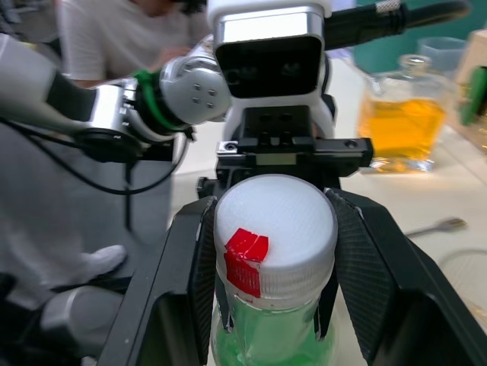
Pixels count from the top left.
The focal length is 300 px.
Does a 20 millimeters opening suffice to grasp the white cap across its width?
nope

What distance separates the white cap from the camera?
Looks like 89 millimeters.

